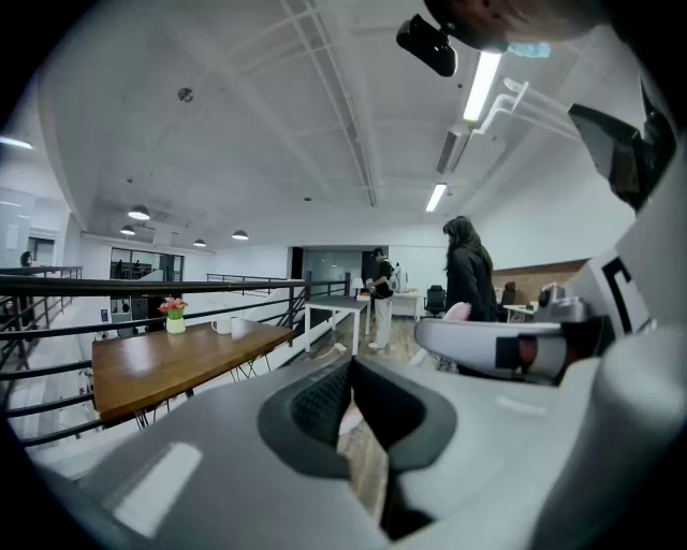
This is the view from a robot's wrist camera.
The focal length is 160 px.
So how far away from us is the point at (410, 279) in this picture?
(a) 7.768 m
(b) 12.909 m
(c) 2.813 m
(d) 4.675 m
d
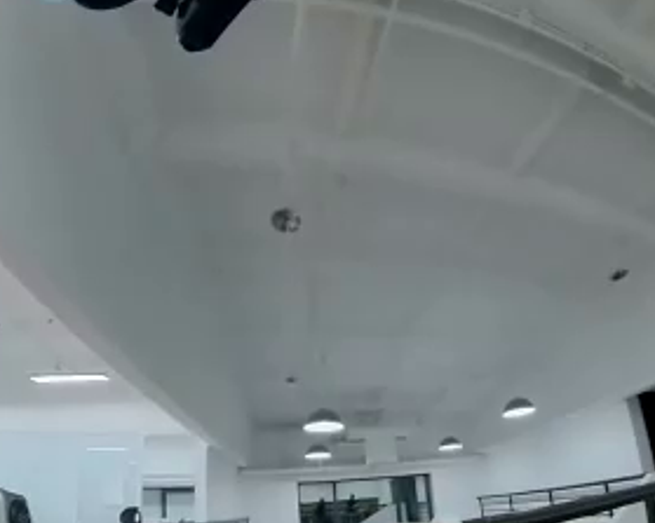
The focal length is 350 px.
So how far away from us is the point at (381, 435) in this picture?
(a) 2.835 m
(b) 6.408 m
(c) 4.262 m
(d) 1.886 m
b
